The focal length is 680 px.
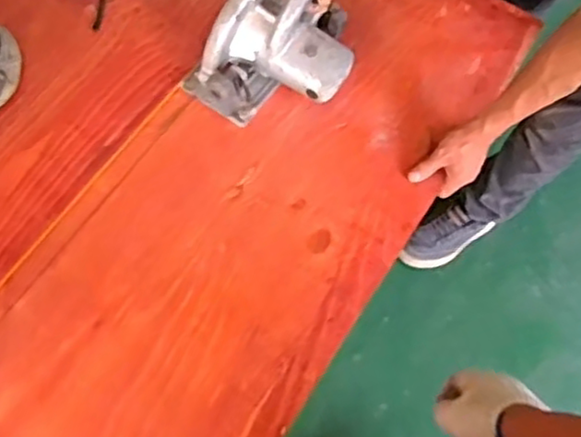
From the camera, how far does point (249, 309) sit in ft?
3.176

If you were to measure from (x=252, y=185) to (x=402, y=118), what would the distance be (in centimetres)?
27.4

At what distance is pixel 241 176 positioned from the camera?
3.428 feet

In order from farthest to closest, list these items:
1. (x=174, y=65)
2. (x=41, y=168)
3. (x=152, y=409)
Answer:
(x=174, y=65) > (x=41, y=168) > (x=152, y=409)

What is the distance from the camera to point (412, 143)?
1102 mm

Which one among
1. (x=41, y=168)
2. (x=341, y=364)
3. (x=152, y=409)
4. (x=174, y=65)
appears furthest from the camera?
(x=341, y=364)

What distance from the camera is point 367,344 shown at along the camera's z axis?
1.496 m

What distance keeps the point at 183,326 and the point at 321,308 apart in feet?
0.639

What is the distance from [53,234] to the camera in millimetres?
963

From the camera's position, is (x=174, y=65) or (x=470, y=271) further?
(x=470, y=271)

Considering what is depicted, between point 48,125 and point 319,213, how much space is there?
440mm

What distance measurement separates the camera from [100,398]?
35.20 inches

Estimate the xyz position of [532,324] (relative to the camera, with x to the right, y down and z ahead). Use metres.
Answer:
(0.521, 0.227, 1.579)

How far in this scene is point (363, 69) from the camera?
112.6 centimetres

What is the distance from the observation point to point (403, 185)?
1.072 m

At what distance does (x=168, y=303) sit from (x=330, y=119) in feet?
1.264

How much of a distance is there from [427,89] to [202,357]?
0.570 meters

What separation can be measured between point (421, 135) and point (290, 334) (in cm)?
38.7

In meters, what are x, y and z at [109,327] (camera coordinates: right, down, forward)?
(-0.251, 0.149, 0.932)

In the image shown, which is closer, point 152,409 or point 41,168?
point 152,409

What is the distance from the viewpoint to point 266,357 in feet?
3.105

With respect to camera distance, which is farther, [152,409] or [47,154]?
[47,154]

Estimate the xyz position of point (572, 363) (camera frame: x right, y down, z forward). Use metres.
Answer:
(0.590, 0.303, 1.551)
